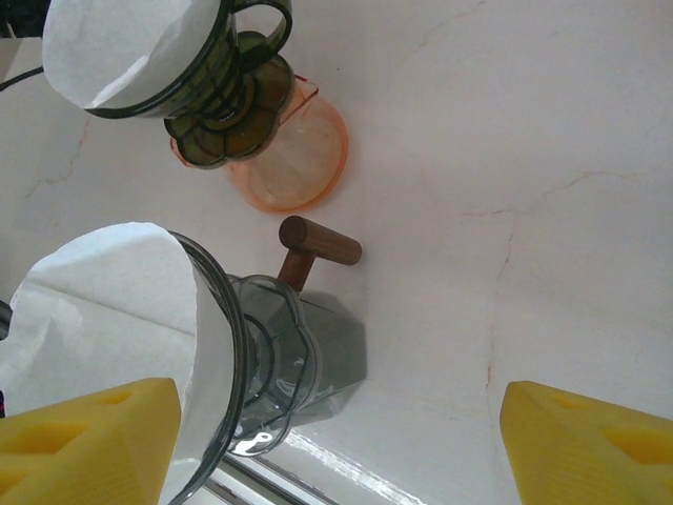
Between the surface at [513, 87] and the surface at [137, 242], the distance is 27.8 cm.
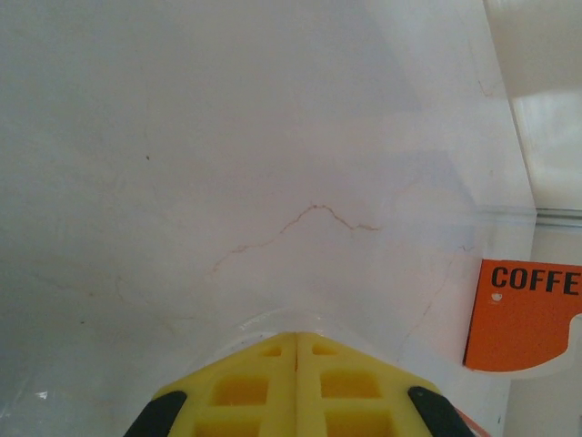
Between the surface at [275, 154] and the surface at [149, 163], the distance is 5.7 cm.
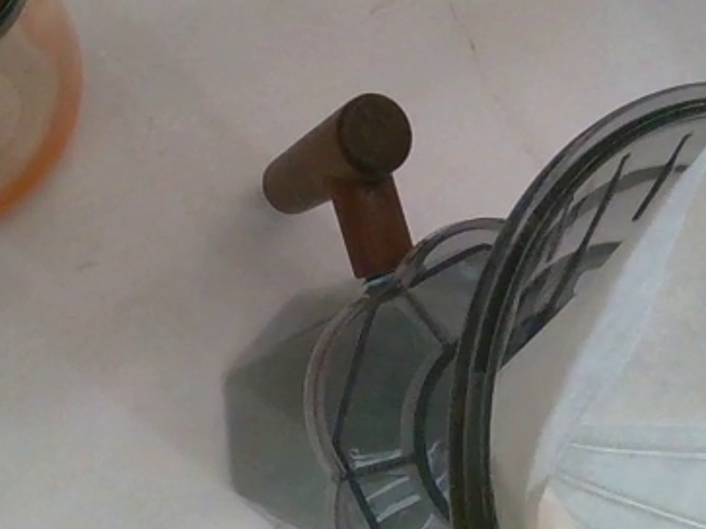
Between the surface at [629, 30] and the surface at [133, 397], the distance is 26.2 cm.
